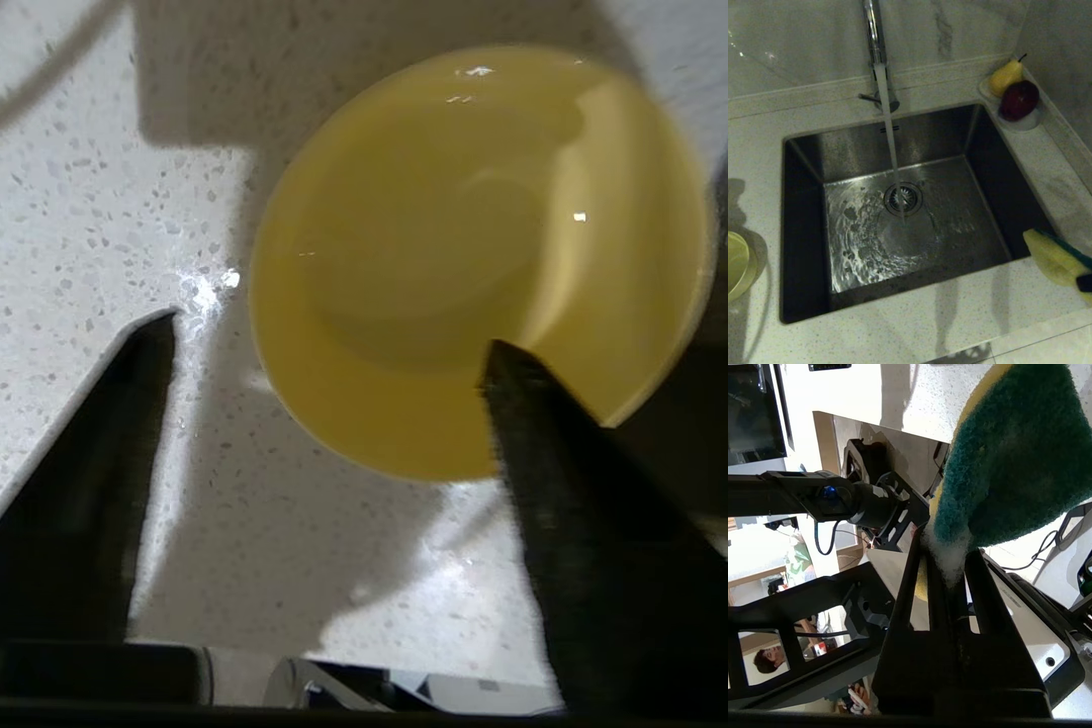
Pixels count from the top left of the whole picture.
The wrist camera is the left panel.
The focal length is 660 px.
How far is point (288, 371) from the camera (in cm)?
20.2
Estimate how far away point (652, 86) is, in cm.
20.5
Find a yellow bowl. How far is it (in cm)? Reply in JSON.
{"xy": [480, 254], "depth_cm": 21.6}
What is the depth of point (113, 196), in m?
0.22
